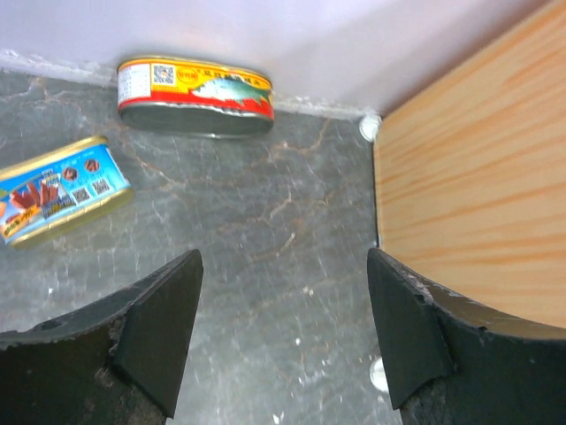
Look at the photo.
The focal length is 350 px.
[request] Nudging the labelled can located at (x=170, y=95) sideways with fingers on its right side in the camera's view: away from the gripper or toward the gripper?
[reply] away from the gripper
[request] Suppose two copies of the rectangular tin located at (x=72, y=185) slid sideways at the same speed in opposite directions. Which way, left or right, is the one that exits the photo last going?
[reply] right
